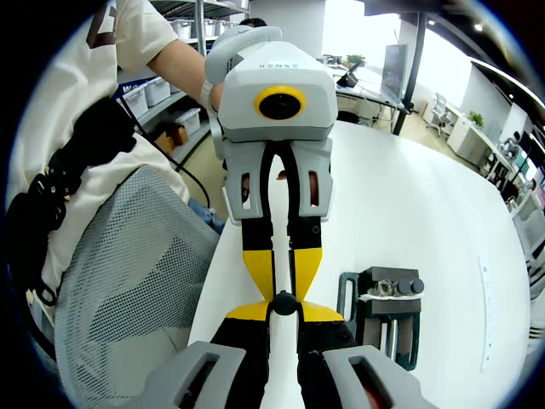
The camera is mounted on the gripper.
Query: How far away from the viewer does the spot at pixel <317, 186> sit (m)? Answer in JSON.
Result: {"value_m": 0.129}
Query: Give the depth of the spot at pixel <346, 94> relative to the camera. Report lengths in m. Answer in JSON.
Result: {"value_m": 0.482}
Query: The spot at pixel <312, 316> vs the spot at pixel <228, 295>: is the first one farther from the camera? Answer in JSON.
Result: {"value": false}
Query: What distance is the spot at pixel <318, 83> from the camera at (m)? Answer in JSON.
Result: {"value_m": 0.072}
Query: From the viewpoint of this shot, is the spot at pixel <412, 281> under 0.07 meters away? Answer in JSON.
Result: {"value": false}
